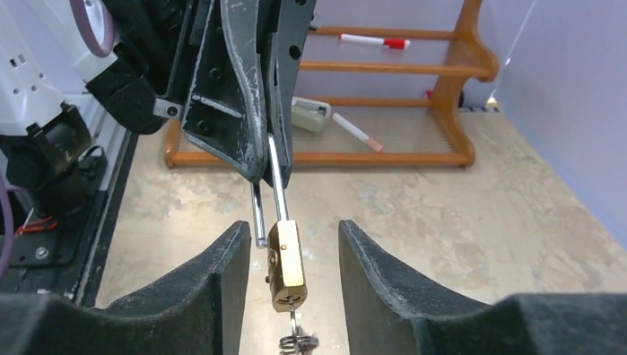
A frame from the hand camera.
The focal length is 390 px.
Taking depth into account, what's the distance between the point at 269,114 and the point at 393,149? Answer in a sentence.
From the point at 269,114 to the point at 393,149 it is 20.5 inches.
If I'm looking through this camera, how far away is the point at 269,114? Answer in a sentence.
Looking through the camera, the point at 269,114 is about 7.2 inches away.
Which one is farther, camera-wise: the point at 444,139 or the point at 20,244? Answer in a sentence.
Of the point at 444,139 and the point at 20,244, the one with the larger depth is the point at 444,139.
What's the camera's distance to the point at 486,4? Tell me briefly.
The depth of the point at 486,4 is 28.7 inches.
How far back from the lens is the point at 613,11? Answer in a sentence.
The camera sees the point at 613,11 at a depth of 23.3 inches.
